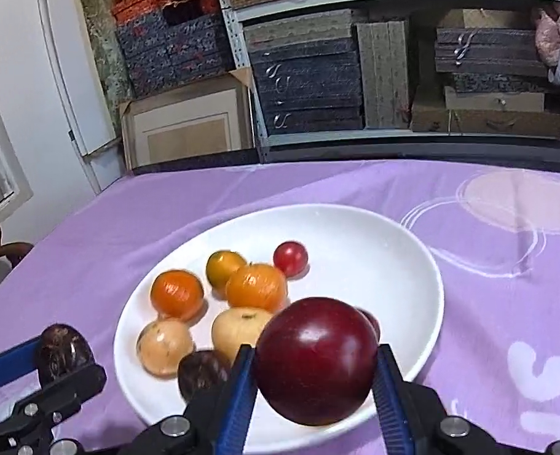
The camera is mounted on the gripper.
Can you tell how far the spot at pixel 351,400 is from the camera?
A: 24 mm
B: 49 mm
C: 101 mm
C
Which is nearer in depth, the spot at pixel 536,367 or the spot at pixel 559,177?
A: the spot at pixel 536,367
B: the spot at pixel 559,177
A
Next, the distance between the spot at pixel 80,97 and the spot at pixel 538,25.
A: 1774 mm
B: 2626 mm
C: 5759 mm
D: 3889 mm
A
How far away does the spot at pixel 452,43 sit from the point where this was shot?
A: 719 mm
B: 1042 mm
B
